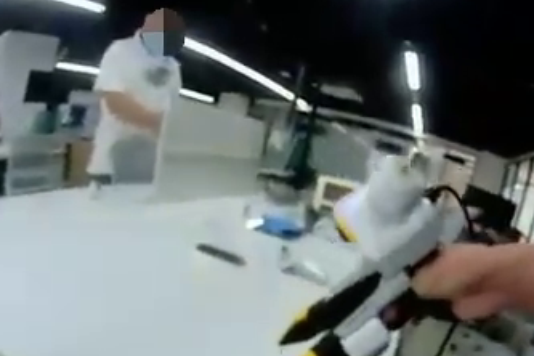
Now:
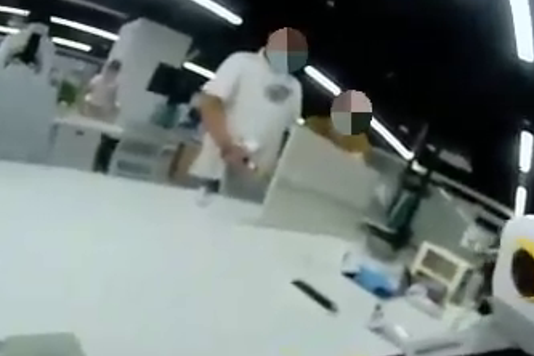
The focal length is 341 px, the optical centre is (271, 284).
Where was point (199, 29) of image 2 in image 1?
[66, 27]
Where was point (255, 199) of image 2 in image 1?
[146, 179]
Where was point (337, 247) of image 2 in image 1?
[236, 203]
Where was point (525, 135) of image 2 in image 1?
[409, 55]
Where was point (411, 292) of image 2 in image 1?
[318, 227]
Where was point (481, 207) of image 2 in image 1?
[379, 132]
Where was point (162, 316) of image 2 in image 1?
[78, 314]
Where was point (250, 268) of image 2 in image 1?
[154, 245]
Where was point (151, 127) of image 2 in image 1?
[36, 137]
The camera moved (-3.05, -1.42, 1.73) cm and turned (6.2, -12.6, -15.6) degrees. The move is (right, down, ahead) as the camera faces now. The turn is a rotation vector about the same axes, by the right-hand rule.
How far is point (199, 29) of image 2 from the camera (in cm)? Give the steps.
Match in image 1: (66, 27)
Lens distortion: too large to triangulate
Estimated depth ≈ 379.1 cm
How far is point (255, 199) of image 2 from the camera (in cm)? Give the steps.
Match in image 1: (146, 179)
Lens distortion: too large to triangulate
Estimated depth ≈ 155.2 cm
